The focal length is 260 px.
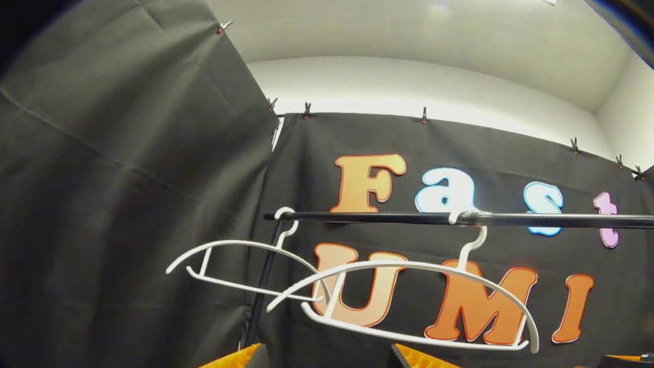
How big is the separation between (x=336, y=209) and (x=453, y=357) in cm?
71.8

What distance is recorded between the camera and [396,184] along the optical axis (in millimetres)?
889

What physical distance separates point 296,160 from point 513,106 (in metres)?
1.864

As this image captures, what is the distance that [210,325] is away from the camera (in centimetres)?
66.3

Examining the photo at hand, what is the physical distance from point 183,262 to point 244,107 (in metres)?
0.659

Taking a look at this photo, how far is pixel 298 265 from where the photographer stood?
868mm

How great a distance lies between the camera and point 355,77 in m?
1.973

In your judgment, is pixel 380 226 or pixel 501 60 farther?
pixel 501 60

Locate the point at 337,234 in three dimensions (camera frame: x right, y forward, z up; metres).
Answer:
(0.035, 0.832, -0.192)

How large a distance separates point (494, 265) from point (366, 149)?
68.0 centimetres

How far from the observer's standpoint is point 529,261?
2.048 ft

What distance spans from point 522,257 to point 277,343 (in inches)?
37.33

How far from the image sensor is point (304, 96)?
6.469 ft

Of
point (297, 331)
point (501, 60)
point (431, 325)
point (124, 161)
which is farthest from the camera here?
point (501, 60)

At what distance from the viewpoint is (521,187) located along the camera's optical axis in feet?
2.490

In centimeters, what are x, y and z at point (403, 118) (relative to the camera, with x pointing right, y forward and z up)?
(32.8, 105.5, 33.9)

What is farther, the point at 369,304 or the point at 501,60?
the point at 501,60

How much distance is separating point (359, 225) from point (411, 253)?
0.202 meters

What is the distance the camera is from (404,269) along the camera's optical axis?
0.740m

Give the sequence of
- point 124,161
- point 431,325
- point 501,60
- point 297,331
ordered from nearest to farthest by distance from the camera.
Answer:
point 124,161
point 431,325
point 297,331
point 501,60

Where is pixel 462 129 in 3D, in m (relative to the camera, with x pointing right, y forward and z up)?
(0.569, 0.958, 0.284)

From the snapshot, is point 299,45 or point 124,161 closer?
point 124,161

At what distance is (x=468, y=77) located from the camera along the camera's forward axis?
1.827 meters
